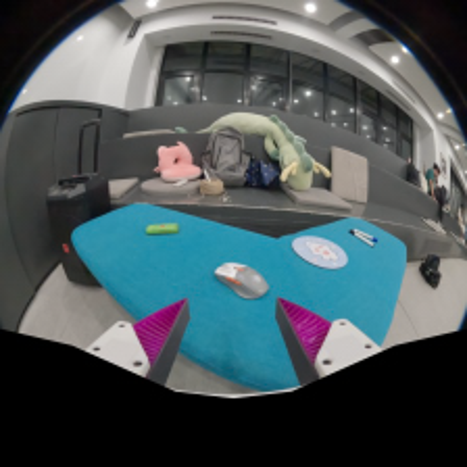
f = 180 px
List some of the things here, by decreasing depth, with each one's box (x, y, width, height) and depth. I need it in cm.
beige cushion: [331, 146, 38, 56]; 133.7 cm
dark blue bag: [246, 158, 33, 30]; 126.1 cm
pink plush neck pillow: [154, 142, 46, 39]; 123.1 cm
grey backpack: [202, 127, 50, 59]; 119.5 cm
green dragon plush toy: [198, 113, 133, 77]; 118.0 cm
beige cushion: [281, 183, 71, 28]; 111.8 cm
woven basket: [200, 179, 25, 17]; 105.3 cm
beige cushion: [140, 177, 60, 19]; 105.2 cm
beige cushion: [108, 177, 32, 23]; 100.5 cm
green cylindrical object: [146, 223, 33, 13]; 58.0 cm
light blue round coaster: [292, 236, 56, 33]; 53.5 cm
grey computer mouse: [215, 263, 54, 35]; 36.9 cm

